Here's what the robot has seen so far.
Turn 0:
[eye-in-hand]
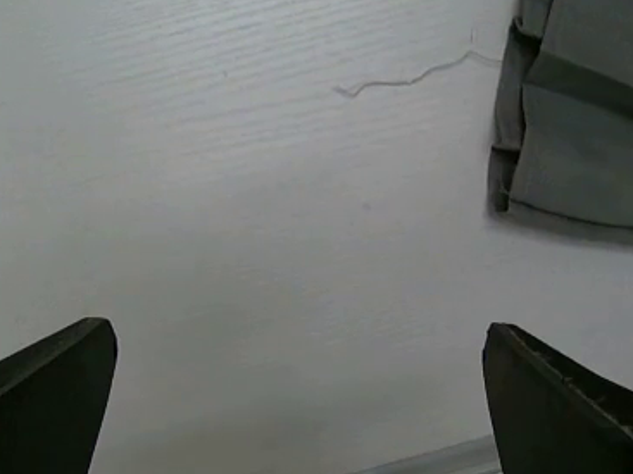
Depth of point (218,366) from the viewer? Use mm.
Maybe 337 millimeters.
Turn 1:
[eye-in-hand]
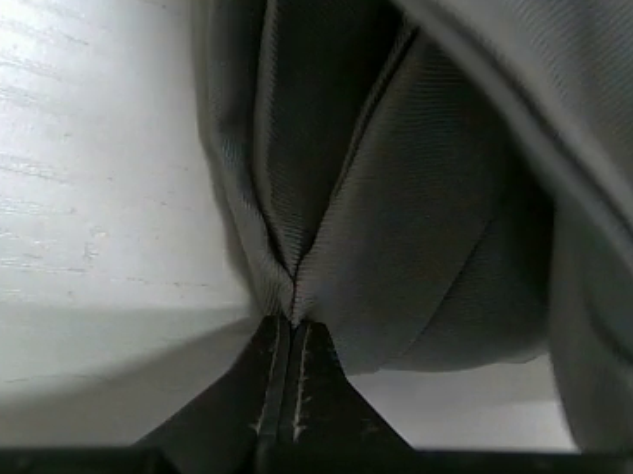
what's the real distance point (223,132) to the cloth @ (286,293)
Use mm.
Straight line: 38 millimeters.
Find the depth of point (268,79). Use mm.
I'd estimate 132 millimeters.
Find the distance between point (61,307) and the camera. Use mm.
Estimated at 119 millimeters.
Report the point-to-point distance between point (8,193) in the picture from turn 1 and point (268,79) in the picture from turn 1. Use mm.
Somewhere around 52 millimeters.
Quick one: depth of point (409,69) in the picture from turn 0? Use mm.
It's roughly 332 millimeters from the lens.
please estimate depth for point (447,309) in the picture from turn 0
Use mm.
Maybe 344 millimeters.
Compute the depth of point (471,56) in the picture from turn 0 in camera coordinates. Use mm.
I'd estimate 334 millimeters.
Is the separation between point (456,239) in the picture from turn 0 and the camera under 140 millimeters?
no
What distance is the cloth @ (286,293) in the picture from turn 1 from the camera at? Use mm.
The depth is 147 millimeters.
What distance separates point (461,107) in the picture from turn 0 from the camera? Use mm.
Approximately 336 millimeters.
